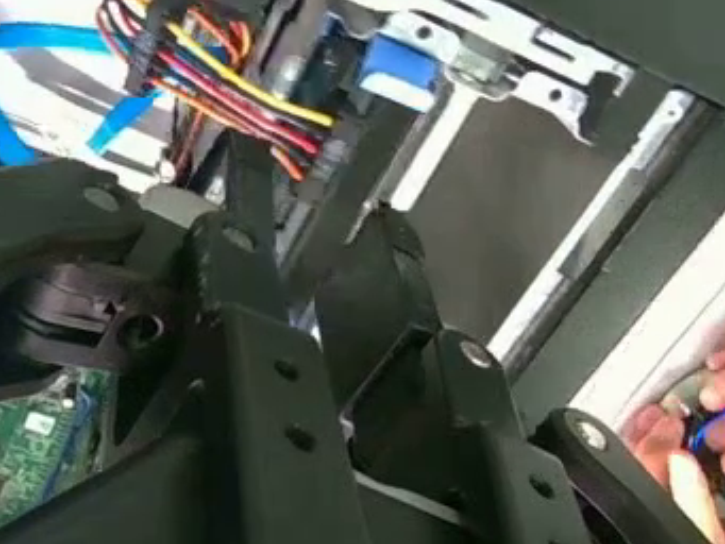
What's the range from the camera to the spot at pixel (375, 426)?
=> It's roughly 12.4 cm from the lens.
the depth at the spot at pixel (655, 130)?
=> 20.1 cm from the camera.
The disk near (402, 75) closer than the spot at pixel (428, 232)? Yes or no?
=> Yes
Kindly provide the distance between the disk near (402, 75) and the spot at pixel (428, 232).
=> Around 14.3 cm, point to point.
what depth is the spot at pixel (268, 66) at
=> 21.6 cm or so.
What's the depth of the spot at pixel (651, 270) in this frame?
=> About 21.4 cm.
